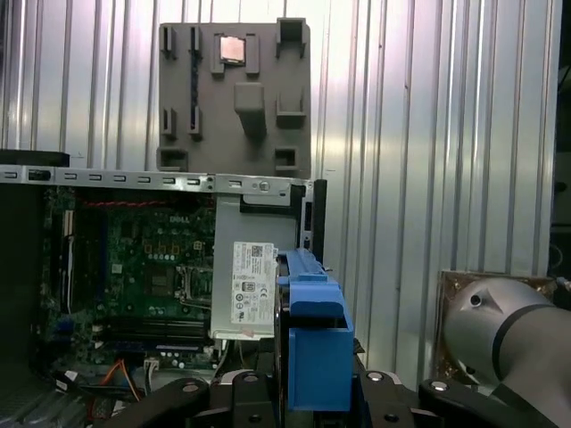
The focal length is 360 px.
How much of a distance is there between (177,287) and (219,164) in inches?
6.92

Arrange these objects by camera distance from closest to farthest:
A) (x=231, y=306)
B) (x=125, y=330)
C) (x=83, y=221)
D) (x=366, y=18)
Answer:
(x=231, y=306) < (x=83, y=221) < (x=125, y=330) < (x=366, y=18)

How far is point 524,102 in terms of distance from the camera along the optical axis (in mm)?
507

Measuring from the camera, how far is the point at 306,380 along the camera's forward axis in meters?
0.112

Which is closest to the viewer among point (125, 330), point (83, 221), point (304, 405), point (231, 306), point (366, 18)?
point (304, 405)

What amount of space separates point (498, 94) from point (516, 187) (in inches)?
5.38

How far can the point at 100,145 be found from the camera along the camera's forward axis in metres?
0.489

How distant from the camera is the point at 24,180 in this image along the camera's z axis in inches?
12.40

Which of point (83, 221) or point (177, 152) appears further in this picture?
point (177, 152)

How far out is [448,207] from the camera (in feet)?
1.653

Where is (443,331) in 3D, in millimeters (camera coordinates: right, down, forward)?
(225, 159, 494)

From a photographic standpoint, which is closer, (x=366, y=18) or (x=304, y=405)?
(x=304, y=405)

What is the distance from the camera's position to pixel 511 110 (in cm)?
50.7

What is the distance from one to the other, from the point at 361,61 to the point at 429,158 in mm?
168

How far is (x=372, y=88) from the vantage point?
19.69 inches

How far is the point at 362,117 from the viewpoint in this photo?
50.2 cm

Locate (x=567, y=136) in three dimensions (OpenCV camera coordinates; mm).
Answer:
(779, -223, 959)

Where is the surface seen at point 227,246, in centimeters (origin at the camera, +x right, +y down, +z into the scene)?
(-5.3, 2.7, 33.5)

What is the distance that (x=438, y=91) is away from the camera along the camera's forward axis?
1.649 feet

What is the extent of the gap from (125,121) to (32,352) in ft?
1.078

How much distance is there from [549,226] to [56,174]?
2.042 ft

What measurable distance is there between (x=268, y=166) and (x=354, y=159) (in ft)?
0.398

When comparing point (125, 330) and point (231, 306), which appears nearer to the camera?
point (231, 306)
